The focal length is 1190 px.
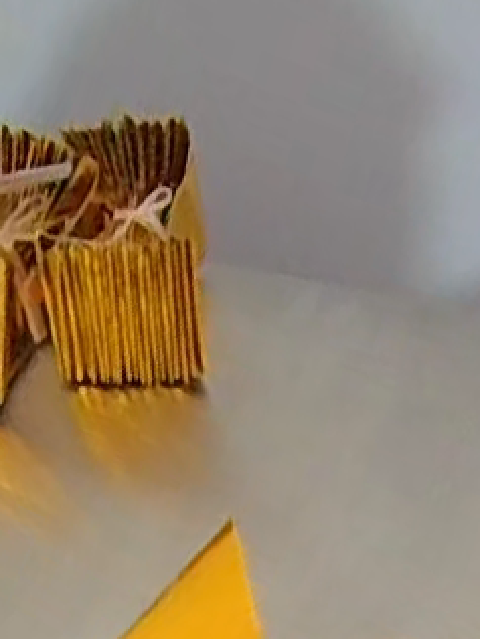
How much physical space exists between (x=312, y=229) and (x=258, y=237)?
53 millimetres

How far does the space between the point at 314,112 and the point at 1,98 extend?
26.7cm

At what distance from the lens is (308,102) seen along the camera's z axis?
0.848 m

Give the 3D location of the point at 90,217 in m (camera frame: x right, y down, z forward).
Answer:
(-0.069, -0.046, 0.542)

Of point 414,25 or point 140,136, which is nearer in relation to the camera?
point 140,136

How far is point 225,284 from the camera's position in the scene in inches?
22.07

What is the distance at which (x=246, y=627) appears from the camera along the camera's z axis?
16.11 inches

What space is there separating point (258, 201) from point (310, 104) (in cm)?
13.9

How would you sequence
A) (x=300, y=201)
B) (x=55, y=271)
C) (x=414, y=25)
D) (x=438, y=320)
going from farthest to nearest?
(x=300, y=201) > (x=414, y=25) > (x=438, y=320) > (x=55, y=271)

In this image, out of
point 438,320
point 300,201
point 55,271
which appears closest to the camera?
point 55,271

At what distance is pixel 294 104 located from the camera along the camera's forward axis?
2.805 feet

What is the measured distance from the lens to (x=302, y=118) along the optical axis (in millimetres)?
868

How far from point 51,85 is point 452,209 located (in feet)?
1.059

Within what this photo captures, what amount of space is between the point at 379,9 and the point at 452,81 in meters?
0.072

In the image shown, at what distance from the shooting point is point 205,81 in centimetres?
87.4

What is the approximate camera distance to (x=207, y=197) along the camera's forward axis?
985mm

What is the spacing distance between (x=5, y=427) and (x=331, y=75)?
390 millimetres

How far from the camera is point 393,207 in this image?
92.4 cm

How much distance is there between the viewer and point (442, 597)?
45.1 centimetres

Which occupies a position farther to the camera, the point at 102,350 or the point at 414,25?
the point at 414,25

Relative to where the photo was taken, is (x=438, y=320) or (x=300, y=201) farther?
(x=300, y=201)

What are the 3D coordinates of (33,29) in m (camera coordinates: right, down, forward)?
(-0.155, -0.217, 0.896)

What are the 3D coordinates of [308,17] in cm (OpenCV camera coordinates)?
(4.1, -18.6, 75.7)
